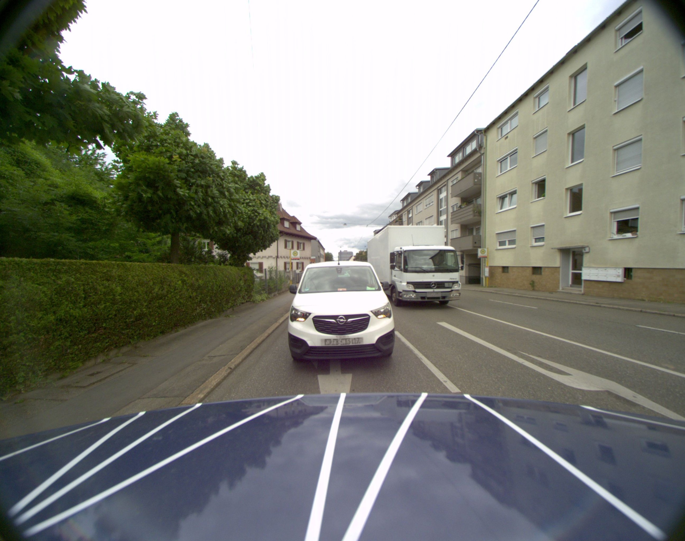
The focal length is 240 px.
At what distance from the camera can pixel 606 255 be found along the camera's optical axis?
1152 cm

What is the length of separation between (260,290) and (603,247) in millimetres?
16972

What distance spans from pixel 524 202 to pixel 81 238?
24.2m

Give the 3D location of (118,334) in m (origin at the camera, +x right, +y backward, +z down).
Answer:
(-3.86, -4.12, 1.04)

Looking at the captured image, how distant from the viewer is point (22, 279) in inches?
115

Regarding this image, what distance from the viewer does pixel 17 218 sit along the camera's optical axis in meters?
6.30

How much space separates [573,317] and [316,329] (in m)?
9.32

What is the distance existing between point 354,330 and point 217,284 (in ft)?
18.2

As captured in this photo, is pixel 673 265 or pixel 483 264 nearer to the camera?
pixel 673 265

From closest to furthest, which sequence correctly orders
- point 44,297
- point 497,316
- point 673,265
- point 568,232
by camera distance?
point 44,297 < point 497,316 < point 673,265 < point 568,232

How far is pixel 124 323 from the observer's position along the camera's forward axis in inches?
164

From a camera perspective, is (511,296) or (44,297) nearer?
(44,297)

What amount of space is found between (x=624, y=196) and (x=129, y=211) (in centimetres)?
1807

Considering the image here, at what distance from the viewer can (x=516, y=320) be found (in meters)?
7.73

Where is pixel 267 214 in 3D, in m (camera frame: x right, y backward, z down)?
(-3.27, -10.37, -2.51)

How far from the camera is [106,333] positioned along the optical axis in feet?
12.7

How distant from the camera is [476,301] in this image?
41.2ft

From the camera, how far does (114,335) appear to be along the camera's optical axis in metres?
4.03

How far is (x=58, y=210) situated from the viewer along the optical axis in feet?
27.1

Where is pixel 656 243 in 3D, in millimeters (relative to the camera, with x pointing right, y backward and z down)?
(12636, -9712, -1186)

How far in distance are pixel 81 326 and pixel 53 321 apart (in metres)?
0.36

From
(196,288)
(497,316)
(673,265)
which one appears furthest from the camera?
(673,265)

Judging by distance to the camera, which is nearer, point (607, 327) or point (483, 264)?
point (607, 327)
